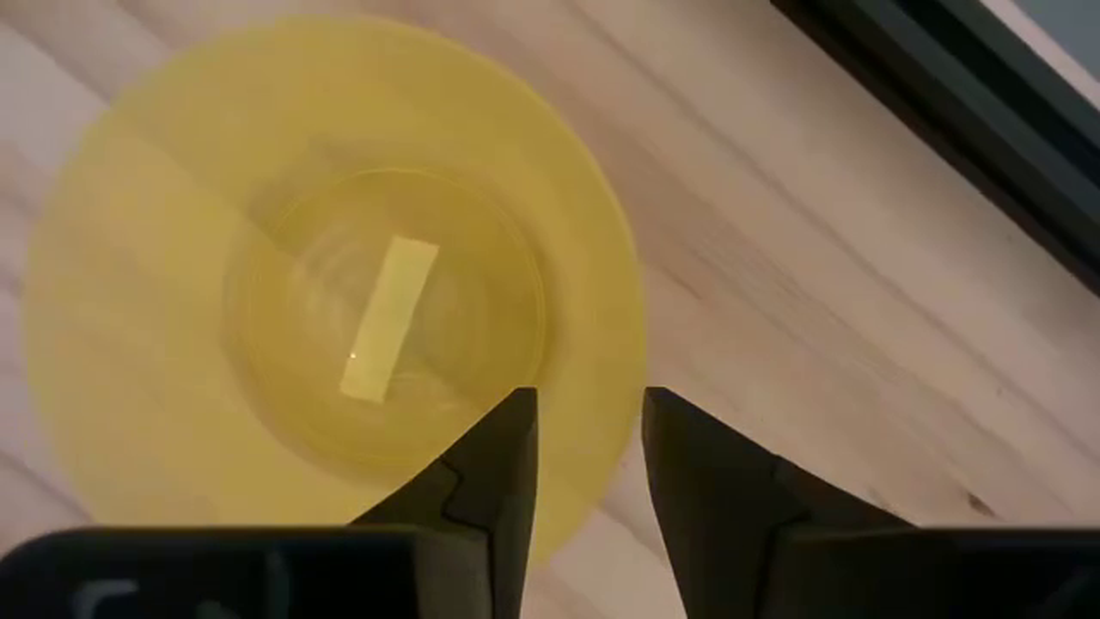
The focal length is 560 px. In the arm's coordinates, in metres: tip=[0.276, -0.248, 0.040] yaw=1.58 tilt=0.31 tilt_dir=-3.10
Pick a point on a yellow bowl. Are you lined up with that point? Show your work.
Yellow bowl: at (327, 274)
Spot straight below the gripper: (585, 371)
Offset right in the image ≈ -0.072 m
Offset up in the image ≈ 0.028 m
Image right, in the arm's axes = (cos(yaw), sin(yaw)) = (cos(1.58), sin(1.58)) = (-0.009, 1.000)
Image up, in the arm's axes = (-sin(yaw), cos(yaw)) = (-1.000, -0.009)
Move = offset right · image right + offset up · image up = -0.072 · (-0.009, 1.000) + 0.028 · (-1.000, -0.009) = (-0.027, -0.072) m
Target = tip + move = (0.276, -0.248) + (-0.027, -0.072) = (0.249, -0.320) m
Distance to move = √((-0.027)² + (-0.072)²) = 0.077 m
Lined up (within 0.02 m)? 0.077 ≥ 0.02, so no
